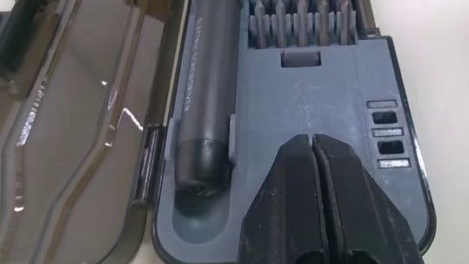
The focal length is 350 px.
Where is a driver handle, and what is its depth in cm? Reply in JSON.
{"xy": [210, 57], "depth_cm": 11.7}
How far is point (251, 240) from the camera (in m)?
0.061
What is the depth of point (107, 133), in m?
0.130
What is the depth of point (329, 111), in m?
0.115
